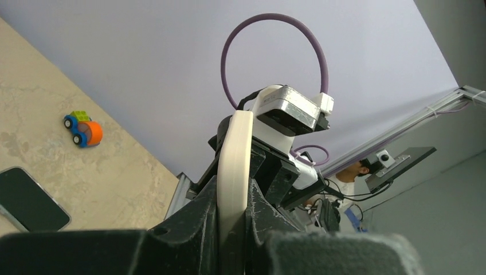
est. length of the toy car at pixel column 86, row 131:
10.2 centimetres.
less depth (the phone at pixel column 31, row 209 vs the toy car at pixel column 86, row 131):
The phone.
